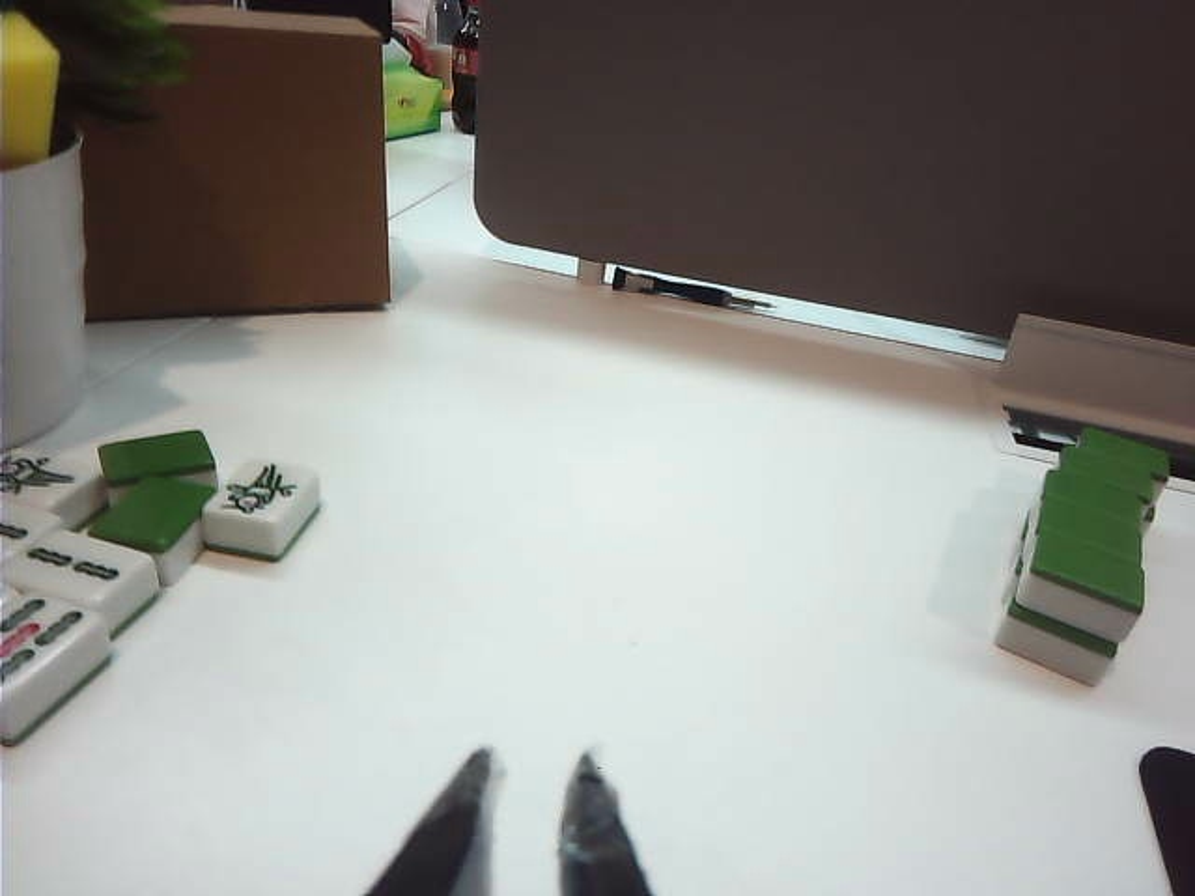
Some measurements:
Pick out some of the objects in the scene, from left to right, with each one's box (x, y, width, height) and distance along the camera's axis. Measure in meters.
- white plant pot: [0, 140, 86, 308]; 0.365 m
- yellow block: [0, 11, 60, 157]; 0.337 m
- green plant: [0, 0, 185, 125]; 0.402 m
- brown cardboard box: [82, 6, 306, 313]; 0.526 m
- green tissue pack: [383, 62, 60, 78]; 1.080 m
- black plastic object: [612, 267, 161, 43]; 0.702 m

